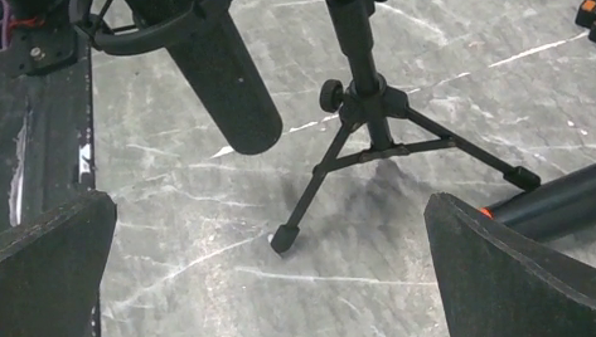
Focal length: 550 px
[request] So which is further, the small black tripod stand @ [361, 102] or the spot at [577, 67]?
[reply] the spot at [577, 67]
